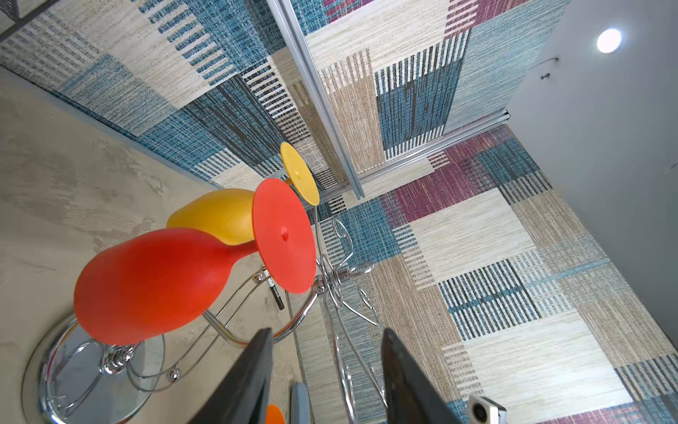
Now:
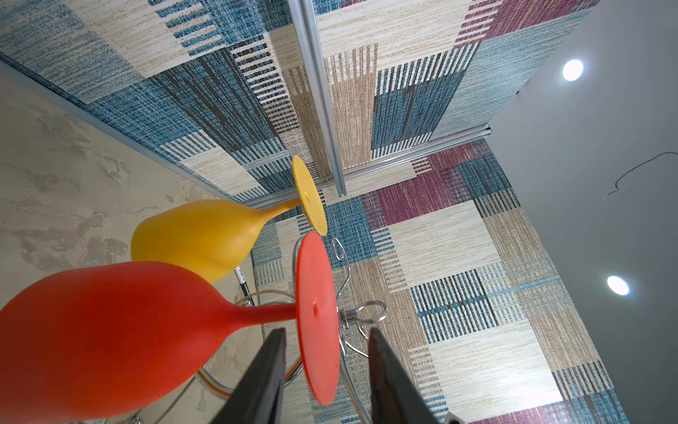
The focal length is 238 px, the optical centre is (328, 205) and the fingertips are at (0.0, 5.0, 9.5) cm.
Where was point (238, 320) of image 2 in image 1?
[233, 254]
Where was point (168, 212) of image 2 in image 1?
[193, 202]
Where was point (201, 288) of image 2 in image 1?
[206, 235]
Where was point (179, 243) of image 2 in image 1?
[198, 221]
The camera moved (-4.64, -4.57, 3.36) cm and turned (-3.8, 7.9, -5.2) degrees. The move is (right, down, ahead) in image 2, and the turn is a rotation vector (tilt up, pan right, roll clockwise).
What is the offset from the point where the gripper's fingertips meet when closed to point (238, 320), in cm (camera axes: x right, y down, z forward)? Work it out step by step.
In image 1: (233, 254)
Lens distortion: small
Corrected for the turn = (233, 254) rotated by (3.8, -7.9, 5.2) degrees = (190, 230)
Disparity in y = 230 - 320 = -90 px
Pixels from centre = 230 - 205 = 25 px
Depth = (focal length * move down - pixels from centre * move ahead) / disparity = (238 * (-4.57) - 25 * 3.36) / (-90) = (-1087.66 - 84) / (-90) = -1171.66 / (-90) = 13.0 cm
Right of the camera ~ -4.9 cm
Down from the camera ~ 5.9 cm
From the fingertips = (right, down, depth) - fingertips = (-4.9, 5.9, 13.0) - (0.0, 5.0, 9.5) = (-4.9, 0.9, 3.5) cm
Between the fingers? no
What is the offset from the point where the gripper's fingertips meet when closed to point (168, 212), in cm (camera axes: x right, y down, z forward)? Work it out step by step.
In image 1: (193, 202)
Lens distortion: small
Corrected for the turn = (193, 202) rotated by (3.8, -7.9, 5.2) degrees = (147, 170)
Disparity in y = 170 - 212 = -42 px
Pixels from centre = 170 - 205 = -35 px
Depth = (focal length * move down - pixels from centre * move ahead) / disparity = (238 * (-4.57) - (-35) * 3.36) / (-42) = (-1087.66 - (-117.6)) / (-42) = -970.06 / (-42) = 23.1 cm
Right of the camera = (x - centre x) * depth / focal length = (168 - 328) * 23.1 / 238 = -15.5 cm
Down from the camera = (y - centre y) * depth / focal length = (212 - 205) * 23.1 / 238 = 0.7 cm
From the fingertips = (right, down, depth) - fingertips = (-15.5, 0.7, 23.1) - (0.0, 5.0, 9.5) = (-15.5, -4.3, 13.6) cm
Between the fingers? no
